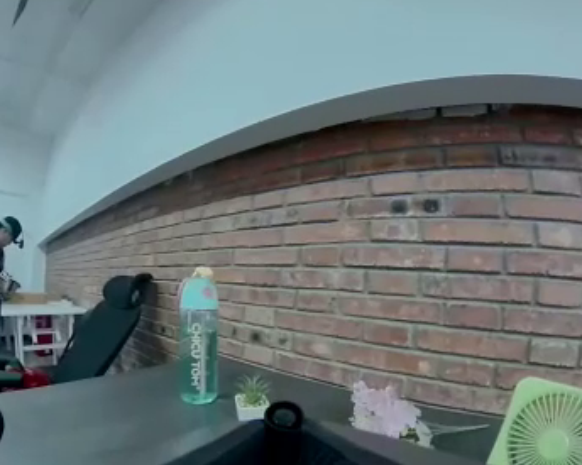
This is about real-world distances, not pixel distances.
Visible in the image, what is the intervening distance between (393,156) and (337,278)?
1.101 feet

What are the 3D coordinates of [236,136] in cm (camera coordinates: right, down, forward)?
(-16.1, -29.2, 76.9)

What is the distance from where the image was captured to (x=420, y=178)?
58.2cm

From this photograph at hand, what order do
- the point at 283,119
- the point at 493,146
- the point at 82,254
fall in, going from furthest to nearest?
the point at 82,254 → the point at 283,119 → the point at 493,146

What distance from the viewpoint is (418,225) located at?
1.833 feet

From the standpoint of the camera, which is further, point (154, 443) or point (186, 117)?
point (186, 117)

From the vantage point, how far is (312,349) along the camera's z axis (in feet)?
2.02

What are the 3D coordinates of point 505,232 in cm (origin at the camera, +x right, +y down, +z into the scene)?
(44.9, -2.4, 45.9)

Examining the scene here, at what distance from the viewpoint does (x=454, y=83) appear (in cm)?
47.1

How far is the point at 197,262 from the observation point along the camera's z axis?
36.48 inches

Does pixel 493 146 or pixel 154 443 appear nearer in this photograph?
pixel 154 443

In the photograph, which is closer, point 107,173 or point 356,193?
point 356,193

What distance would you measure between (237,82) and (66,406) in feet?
3.17

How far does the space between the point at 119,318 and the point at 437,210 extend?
3.669 ft

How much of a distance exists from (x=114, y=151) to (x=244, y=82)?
99.3 cm

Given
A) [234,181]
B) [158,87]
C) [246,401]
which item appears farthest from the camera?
[158,87]

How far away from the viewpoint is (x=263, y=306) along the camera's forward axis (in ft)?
2.38

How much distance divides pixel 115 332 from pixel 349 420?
872 millimetres

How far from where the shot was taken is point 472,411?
38.7cm

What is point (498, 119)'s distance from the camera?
1.680 ft

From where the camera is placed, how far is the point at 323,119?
668mm

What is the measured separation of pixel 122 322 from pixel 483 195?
1178 mm

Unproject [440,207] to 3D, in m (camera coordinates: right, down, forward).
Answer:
(0.334, -0.069, 0.543)
